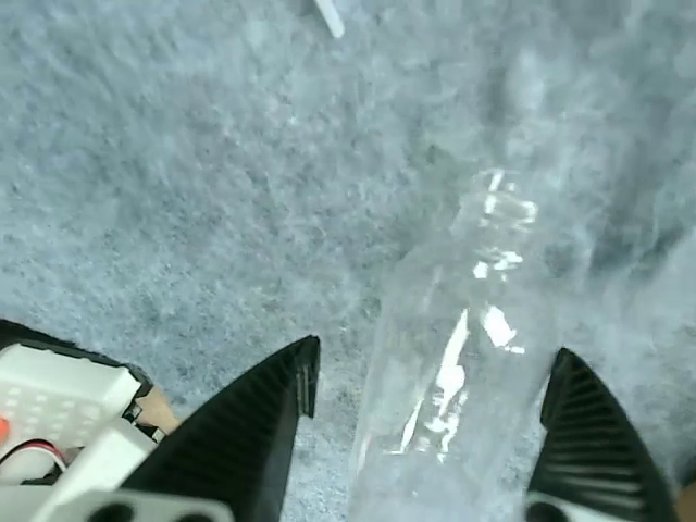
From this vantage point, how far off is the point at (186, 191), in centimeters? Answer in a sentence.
The image puts the point at (186, 191) at a depth of 13.6 centimetres.
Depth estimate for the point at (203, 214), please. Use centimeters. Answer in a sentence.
The camera sees the point at (203, 214) at a depth of 13.9 centimetres.
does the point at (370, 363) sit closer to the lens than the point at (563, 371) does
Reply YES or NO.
NO
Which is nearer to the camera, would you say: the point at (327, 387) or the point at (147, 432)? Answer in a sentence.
Looking at the point at (327, 387) and the point at (147, 432), the camera sits closer to the point at (327, 387).
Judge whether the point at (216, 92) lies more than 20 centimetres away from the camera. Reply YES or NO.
NO
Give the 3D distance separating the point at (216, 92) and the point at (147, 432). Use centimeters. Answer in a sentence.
From the point at (216, 92) to the point at (147, 432) it is 14.0 centimetres.
